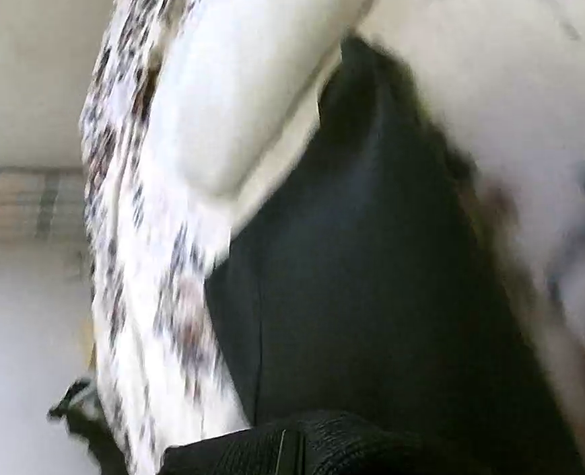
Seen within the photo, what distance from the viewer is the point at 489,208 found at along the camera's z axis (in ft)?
0.593

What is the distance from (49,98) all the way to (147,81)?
1049 millimetres

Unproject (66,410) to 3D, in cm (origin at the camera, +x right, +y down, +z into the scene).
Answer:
(-83.9, 57.7, 125.2)

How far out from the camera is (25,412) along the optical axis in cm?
135.4

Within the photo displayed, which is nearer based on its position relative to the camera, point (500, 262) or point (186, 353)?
point (500, 262)

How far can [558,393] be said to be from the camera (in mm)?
141

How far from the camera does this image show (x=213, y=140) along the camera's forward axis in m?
0.343

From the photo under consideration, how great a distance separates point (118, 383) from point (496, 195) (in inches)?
27.59

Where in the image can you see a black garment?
(385, 258)

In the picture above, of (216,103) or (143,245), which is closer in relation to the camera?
(216,103)

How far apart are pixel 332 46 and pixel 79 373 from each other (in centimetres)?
175.8

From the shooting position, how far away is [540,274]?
157 mm

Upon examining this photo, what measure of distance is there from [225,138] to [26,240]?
1.806 m

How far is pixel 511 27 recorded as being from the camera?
175mm

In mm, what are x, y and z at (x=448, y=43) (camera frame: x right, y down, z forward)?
(83, -114, 204)

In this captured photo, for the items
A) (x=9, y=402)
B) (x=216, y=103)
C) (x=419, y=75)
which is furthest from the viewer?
(x=9, y=402)

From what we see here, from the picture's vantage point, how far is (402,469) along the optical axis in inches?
3.88

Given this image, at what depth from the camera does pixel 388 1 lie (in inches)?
9.26
